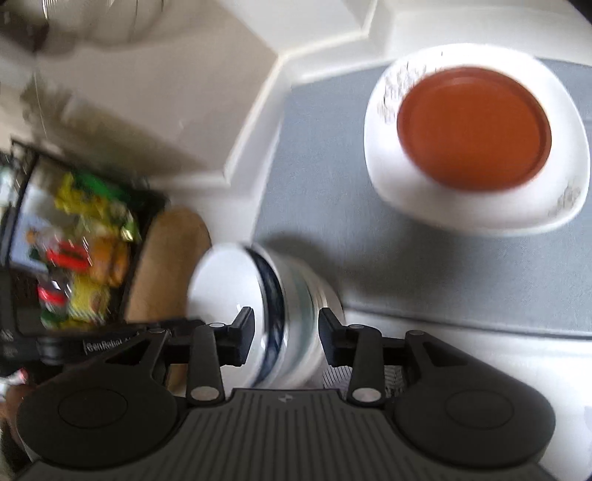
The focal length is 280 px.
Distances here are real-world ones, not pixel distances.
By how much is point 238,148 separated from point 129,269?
0.375 meters

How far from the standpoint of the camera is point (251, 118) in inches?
13.49

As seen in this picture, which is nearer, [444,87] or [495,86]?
[495,86]

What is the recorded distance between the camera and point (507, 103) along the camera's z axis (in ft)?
0.563

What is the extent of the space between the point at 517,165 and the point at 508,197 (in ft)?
0.111

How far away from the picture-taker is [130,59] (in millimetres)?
204

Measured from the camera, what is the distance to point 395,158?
0.735 feet

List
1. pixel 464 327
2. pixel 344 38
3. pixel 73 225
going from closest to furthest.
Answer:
pixel 464 327 → pixel 344 38 → pixel 73 225

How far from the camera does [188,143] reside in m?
0.292

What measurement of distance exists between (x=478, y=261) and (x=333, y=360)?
0.158 metres

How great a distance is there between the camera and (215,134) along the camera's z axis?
31.6 cm

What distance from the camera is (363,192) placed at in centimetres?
26.3

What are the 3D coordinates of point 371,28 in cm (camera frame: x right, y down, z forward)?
(10.4, -29.7, 26.7)

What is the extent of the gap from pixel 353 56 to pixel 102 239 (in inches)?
22.38

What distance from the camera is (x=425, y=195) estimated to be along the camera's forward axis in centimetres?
19.9

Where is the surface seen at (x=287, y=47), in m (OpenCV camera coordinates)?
(-0.008, -0.305, 0.332)

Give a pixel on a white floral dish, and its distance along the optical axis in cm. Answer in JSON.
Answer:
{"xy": [477, 137], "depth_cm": 19.0}

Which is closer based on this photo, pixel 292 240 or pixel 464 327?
pixel 464 327
